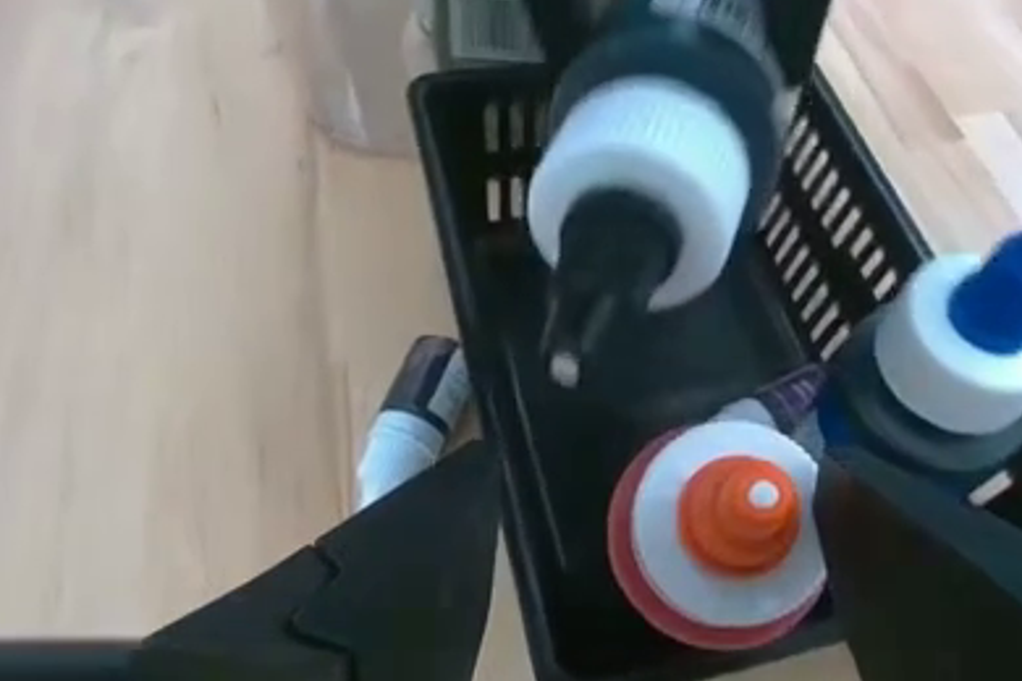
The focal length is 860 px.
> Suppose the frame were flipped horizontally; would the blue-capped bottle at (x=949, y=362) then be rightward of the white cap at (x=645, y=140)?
no
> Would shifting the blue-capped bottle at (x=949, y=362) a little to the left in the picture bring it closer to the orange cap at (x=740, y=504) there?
yes
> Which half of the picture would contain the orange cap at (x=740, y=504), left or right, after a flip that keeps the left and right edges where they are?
right
